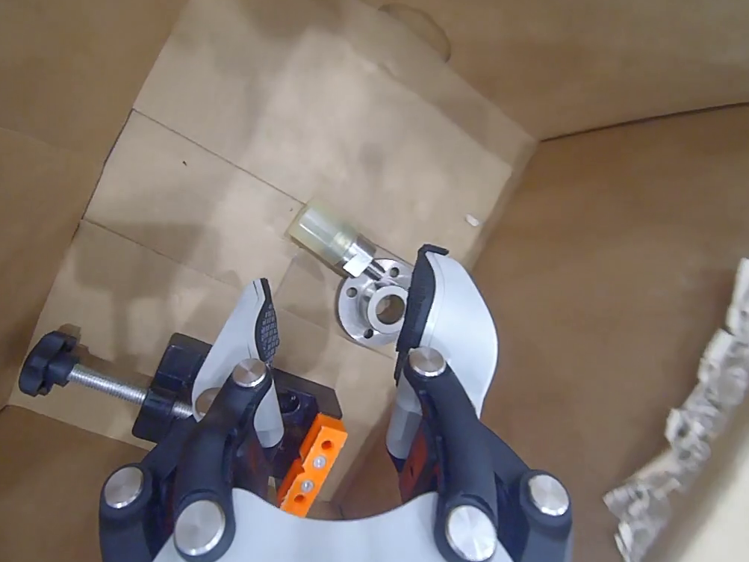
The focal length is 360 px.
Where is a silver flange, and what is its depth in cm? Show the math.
Location: (370, 302)
Opposite edges: (363, 344), (379, 258)
Apparent span = √((379 - 363)² + (344 - 258)²) = 87 px
Actual span ≈ 5.7 cm
Distance from the camera = focal length · actual span / apparent span = 360 · 5.7 / 87 = 23.6 cm
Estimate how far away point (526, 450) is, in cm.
15.7
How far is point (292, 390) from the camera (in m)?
0.22
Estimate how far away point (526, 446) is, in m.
0.16
